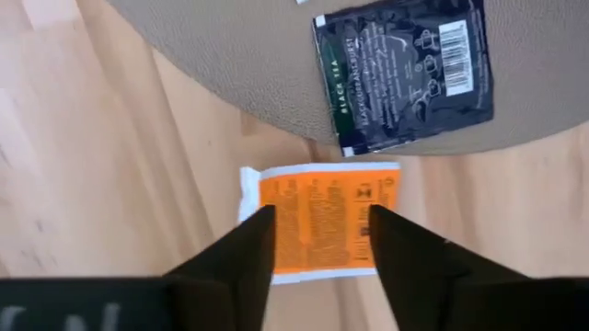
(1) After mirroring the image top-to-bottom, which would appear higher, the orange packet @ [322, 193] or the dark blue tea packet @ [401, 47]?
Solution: the orange packet
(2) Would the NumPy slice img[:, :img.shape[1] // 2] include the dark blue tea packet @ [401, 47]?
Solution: no
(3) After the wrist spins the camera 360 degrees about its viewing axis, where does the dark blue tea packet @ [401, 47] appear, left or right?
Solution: right
